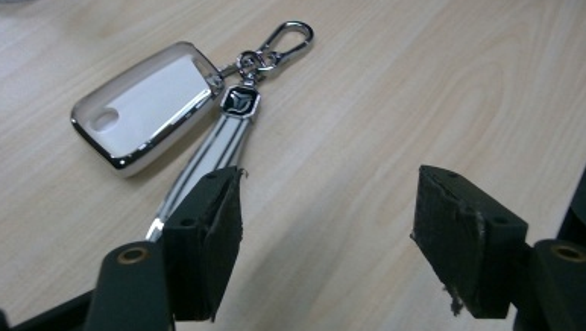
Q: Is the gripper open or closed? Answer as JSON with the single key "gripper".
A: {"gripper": "open"}
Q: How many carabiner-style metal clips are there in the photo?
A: There is one metal clip.
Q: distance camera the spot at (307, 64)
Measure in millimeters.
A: Roughly 181 mm.
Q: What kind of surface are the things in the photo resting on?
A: They are resting on a light surface with a wood-grain pattern.
